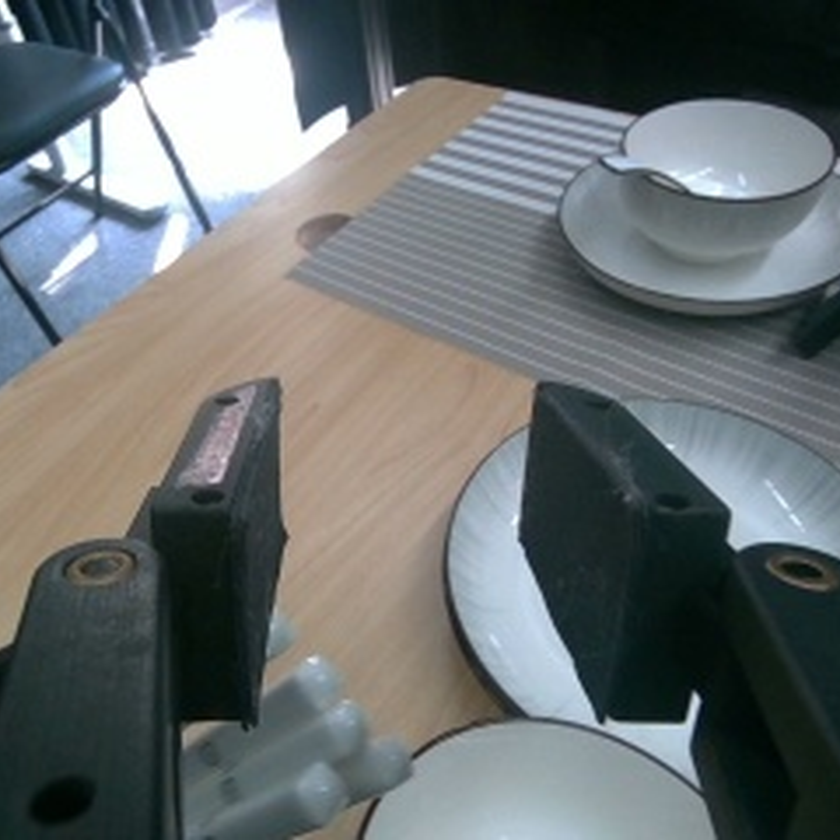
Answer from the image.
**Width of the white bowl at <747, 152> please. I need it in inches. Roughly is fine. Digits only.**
4

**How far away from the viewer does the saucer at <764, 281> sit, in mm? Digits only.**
450

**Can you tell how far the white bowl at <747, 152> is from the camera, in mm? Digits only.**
465

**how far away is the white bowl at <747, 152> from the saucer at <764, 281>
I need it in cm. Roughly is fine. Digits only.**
8

